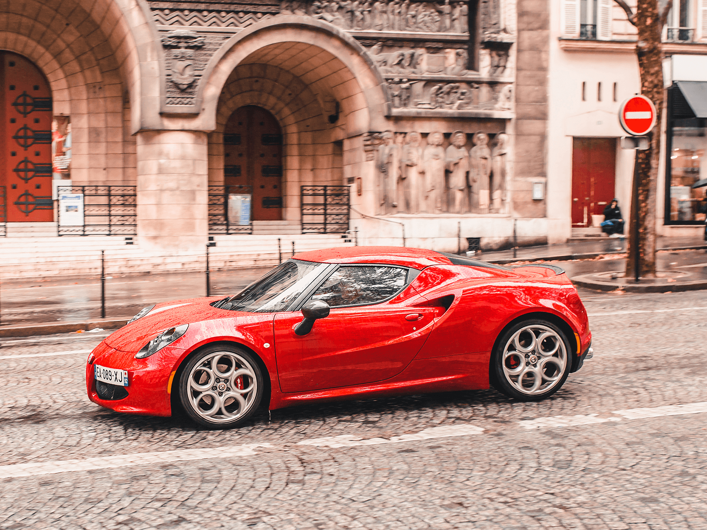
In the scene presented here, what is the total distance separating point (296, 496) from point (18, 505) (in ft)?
4.91

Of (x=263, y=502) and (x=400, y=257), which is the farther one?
(x=400, y=257)

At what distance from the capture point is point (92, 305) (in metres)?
12.9

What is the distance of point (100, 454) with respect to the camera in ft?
15.9

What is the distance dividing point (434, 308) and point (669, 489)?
7.10 feet

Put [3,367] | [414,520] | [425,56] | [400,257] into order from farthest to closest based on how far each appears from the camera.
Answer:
[425,56]
[3,367]
[400,257]
[414,520]

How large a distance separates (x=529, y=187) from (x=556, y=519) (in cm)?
1976

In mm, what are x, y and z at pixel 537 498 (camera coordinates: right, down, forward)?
(982, 1243, 4020)

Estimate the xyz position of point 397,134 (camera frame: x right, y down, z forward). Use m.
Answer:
(1.24, -3.73, 21.47)

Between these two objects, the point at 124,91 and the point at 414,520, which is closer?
the point at 414,520

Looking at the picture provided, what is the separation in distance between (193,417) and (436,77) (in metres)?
17.8

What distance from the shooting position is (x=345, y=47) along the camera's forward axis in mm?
20922

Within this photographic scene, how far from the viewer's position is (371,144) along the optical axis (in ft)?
70.4

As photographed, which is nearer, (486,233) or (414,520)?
(414,520)

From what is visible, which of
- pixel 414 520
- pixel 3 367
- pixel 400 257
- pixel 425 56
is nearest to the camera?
pixel 414 520

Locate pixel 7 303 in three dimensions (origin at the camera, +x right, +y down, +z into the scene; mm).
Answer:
(-6213, 700, 13354)

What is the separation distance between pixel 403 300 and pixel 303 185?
18.1 metres

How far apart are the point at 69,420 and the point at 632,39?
22075 mm

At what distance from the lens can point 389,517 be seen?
3775 millimetres

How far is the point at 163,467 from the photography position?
4.58 m

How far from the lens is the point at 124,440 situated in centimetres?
516

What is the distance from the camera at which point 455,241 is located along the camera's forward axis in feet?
71.3

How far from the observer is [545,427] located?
209 inches
